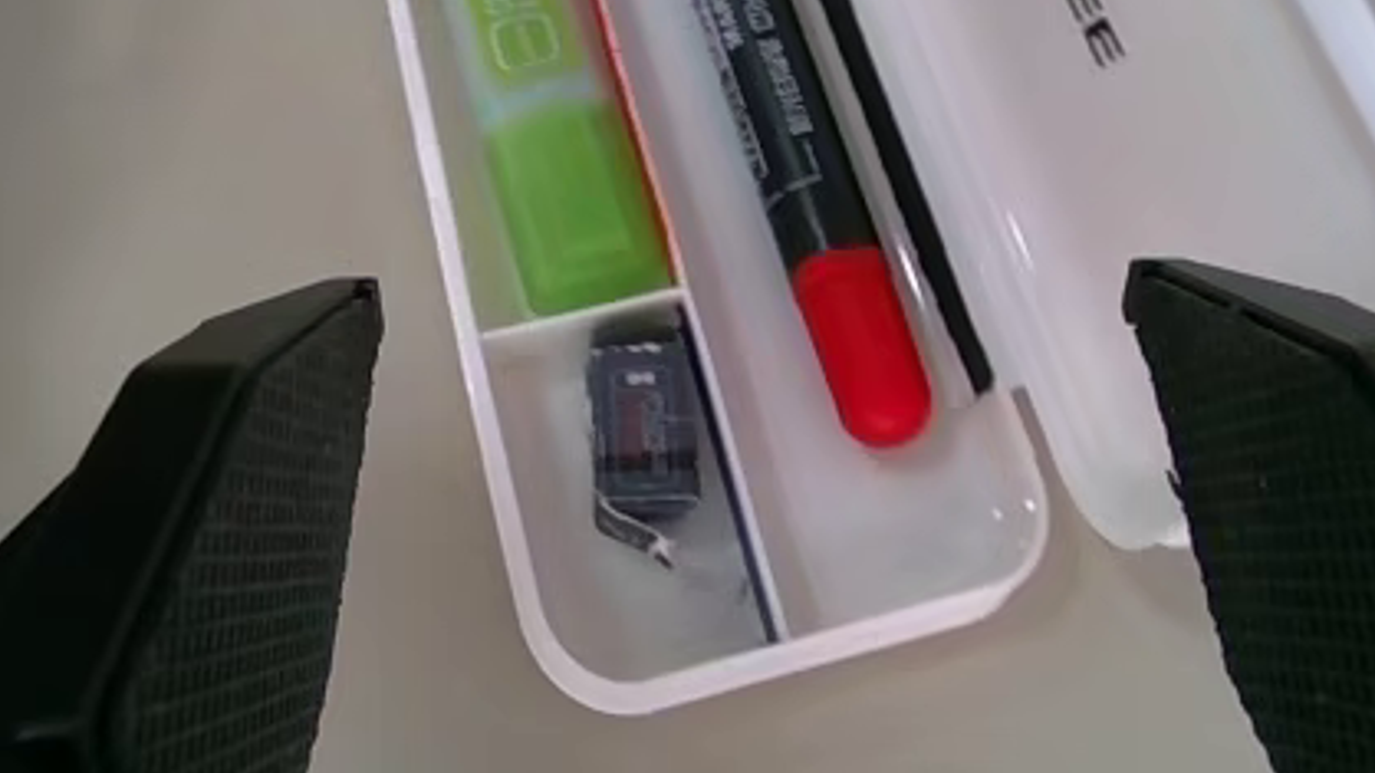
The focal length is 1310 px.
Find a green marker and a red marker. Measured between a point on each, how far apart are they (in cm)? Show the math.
Green marker: pixel (570, 182), depth ~ 23.3 cm
Red marker: pixel (817, 212), depth ~ 23.0 cm
Difference in the image plane ~ 4.4 cm
Depth difference = 23.3 - 23.0 = 0.3 cm
Distance = sqrt(difference in the image plane**2 + depth difference**2) = sqrt(4.4**2 + 0.3**2) = 4.4 cm
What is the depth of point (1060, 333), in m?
0.215
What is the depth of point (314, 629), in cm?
8.5
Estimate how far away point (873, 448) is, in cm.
22.3
